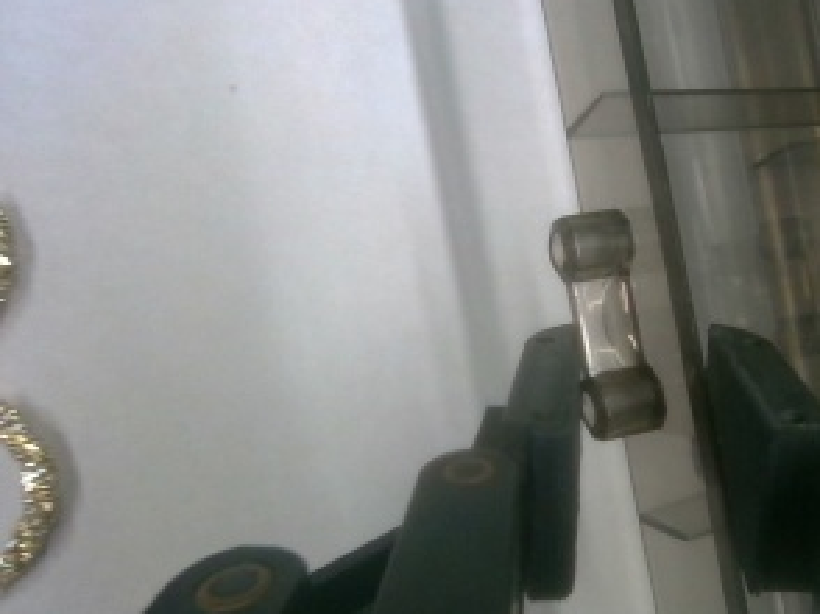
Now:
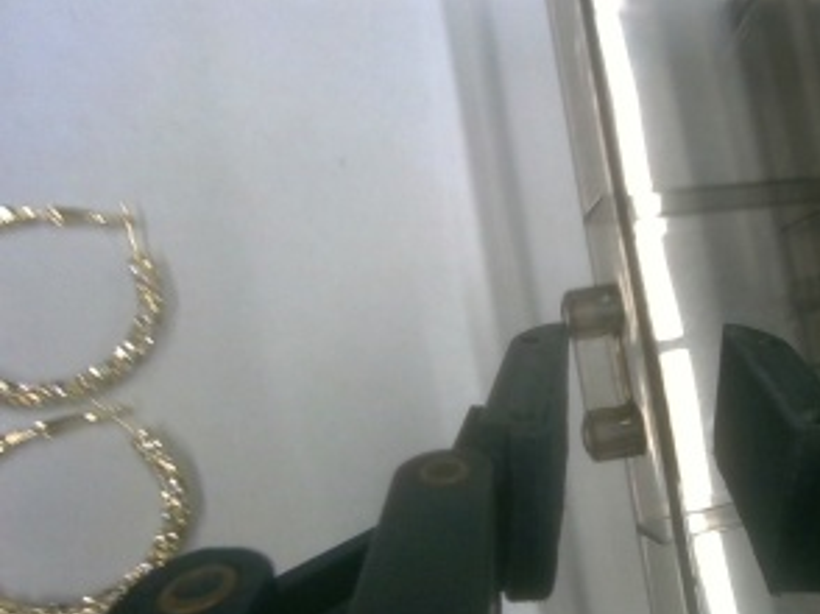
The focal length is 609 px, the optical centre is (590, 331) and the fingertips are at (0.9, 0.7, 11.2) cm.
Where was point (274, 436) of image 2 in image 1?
[162, 405]
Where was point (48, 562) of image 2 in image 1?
out of view
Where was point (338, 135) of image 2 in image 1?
[229, 54]
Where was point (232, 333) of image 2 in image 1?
[106, 289]
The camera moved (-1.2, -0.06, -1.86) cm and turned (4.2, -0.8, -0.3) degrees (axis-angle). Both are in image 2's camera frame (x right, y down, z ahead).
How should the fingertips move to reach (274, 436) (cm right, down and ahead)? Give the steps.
In image 1: (162, 405)
Lens distortion: small
Without the rotation = (162, 405) rotated by (-4.2, 0.8, 0.3) degrees = (169, 448)
Shift in x = 169 - 274 = -105 px
Pixels from centre = 169 - 590 = -421 px
Depth = (focal length * move right - pixels from centre * move ahead) / shift = (609 * (-1.2) - (-421) * (-1.86)) / (-105) = (-730.8 - 783.06) / (-105) = -1513.86 / (-105) = 14.4 cm
Right of the camera = (x - centre x) * depth / focal length = (274 - 590) * 14.4 / 609 = -7.5 cm
Down from the camera = (y - centre y) * depth / focal length = (436 - 331) * 14.4 / 609 = 2.5 cm
Offset = (right, down, depth) - fingertips = (-7.5, 2.5, 14.4) - (0.9, 0.7, 11.2) = (-8.4, 1.8, 3.2) cm
Between the fingers? no
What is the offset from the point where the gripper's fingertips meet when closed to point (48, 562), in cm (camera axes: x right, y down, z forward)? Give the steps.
In image 1: out of view, so can't triangulate
Estimated depth ~ 12.5 cm
Right of the camera = (x - centre x) * depth / focal length = (48 - 590) * 12.5 / 609 = -11.1 cm
Down from the camera = (y - centre y) * depth / focal length = (562 - 331) * 12.5 / 609 = 4.7 cm
Offset = (right, down, depth) - fingertips = (-11.1, 4.7, 12.5) - (0.9, 0.7, 11.2) = (-12.0, 4.0, 1.3) cm
Between the fingers? no
